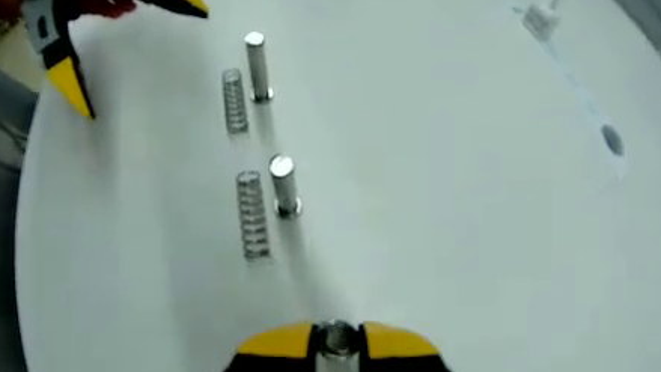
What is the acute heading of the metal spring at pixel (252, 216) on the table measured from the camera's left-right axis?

about 78 deg

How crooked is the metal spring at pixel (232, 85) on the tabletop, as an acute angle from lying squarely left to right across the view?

about 74 deg

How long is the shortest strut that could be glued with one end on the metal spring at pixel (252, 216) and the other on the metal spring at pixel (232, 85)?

about 3.2 cm

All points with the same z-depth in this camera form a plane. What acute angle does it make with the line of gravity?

about 66 deg

